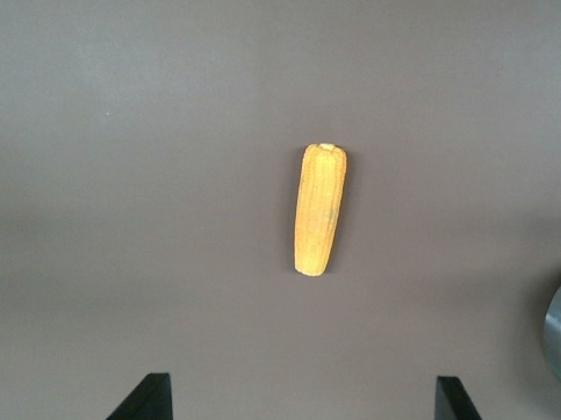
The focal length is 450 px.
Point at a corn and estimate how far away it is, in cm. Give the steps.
Pixel: (325, 160)
Edges: (309, 275), (326, 144)
Size in the image = √((326 - 309)² + (275 - 144)²) = 132 px
Real size ≈ 15.7 cm
Depth = focal length × real size / size in the image = 450 × 15.7 / 132 = 53.5 cm
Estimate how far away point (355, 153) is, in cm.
53.6
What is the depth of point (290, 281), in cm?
57.2
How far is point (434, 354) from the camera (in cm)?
59.2
